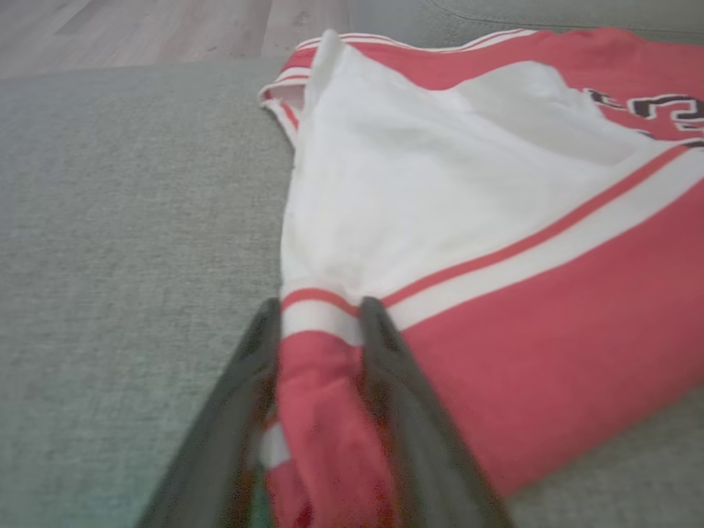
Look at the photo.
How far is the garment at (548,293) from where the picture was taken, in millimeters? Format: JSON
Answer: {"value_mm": 105}
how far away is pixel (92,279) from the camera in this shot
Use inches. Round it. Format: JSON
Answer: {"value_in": 4}
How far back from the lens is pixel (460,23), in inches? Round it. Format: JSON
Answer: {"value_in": 15}
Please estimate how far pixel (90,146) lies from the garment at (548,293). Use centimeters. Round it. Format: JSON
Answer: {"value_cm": 19}
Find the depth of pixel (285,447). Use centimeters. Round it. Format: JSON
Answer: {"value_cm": 8}
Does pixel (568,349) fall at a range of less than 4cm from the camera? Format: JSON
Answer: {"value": false}
